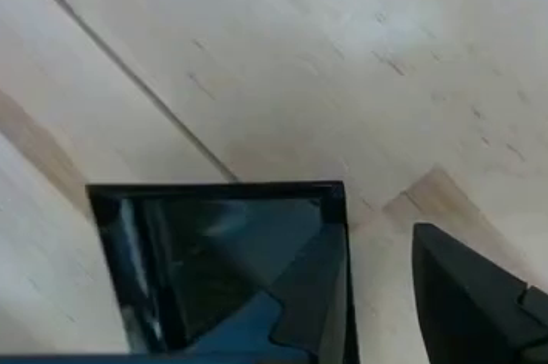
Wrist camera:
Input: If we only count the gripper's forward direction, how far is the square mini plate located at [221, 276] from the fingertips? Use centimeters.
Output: ~2.3 cm
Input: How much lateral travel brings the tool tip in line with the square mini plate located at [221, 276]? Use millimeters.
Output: 44 mm to the left
